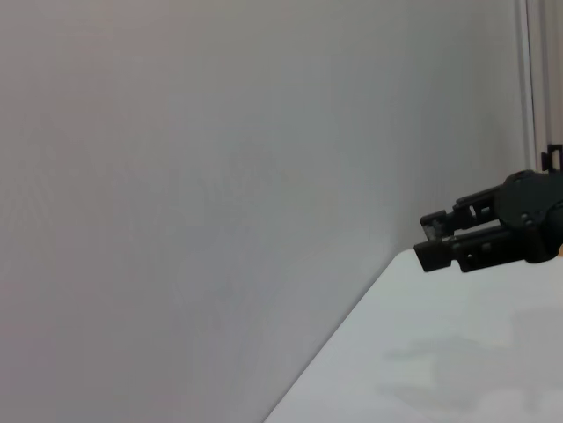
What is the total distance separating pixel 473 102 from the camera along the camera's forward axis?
0.826m

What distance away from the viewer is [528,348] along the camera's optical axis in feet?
1.498

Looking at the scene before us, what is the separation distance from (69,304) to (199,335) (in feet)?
0.383

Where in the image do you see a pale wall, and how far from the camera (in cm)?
(221, 176), 42.1 cm

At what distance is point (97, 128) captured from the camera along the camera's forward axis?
33.2 cm

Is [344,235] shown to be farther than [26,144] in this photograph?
Yes

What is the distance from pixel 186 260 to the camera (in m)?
0.400

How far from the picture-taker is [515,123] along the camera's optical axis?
3.240ft

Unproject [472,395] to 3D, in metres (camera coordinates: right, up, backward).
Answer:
(0.156, -0.142, -0.426)

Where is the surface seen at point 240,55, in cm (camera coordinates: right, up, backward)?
(-2.7, 12.6, -42.5)

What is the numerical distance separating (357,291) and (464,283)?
0.113 m

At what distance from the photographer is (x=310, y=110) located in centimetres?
50.8

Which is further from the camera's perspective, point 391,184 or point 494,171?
point 494,171

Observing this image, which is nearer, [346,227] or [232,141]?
[232,141]

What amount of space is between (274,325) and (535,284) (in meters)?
0.263

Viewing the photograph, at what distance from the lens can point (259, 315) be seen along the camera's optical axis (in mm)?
472

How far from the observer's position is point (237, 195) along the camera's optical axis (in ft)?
1.439

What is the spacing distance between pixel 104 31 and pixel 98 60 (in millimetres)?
18
